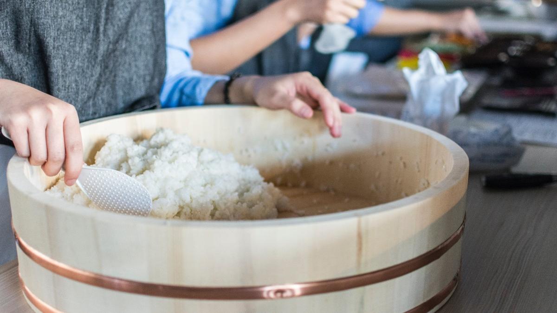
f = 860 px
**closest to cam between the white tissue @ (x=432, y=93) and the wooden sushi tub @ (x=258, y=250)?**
That's the wooden sushi tub.

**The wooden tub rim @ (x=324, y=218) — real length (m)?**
It comes to about 0.530 metres.

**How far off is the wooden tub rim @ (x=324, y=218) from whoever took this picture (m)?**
About 0.968 metres.

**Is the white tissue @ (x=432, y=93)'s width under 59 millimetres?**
No

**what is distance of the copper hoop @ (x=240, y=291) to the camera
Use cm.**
97.5 centimetres from the camera.

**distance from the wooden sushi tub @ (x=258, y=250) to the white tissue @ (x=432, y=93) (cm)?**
Close to 81.1 centimetres.

